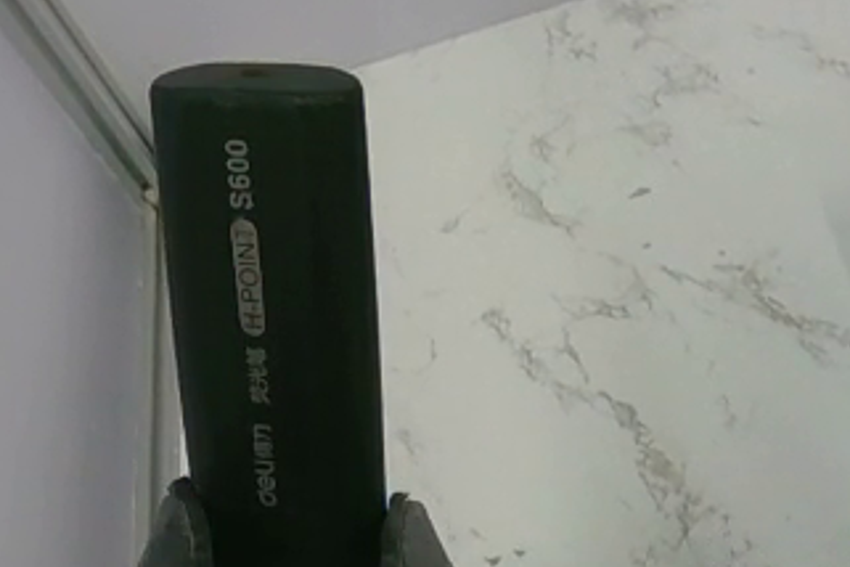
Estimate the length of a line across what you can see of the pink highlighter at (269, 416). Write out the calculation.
Physical span ≈ 2.4 cm
Endpoints: (186, 423), (378, 407)
Span in pixels = √((378 - 186)² + (423 - 407)²) = 193 px
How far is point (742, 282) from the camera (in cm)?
54.5
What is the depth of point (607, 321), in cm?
56.1
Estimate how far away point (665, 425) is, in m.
0.522
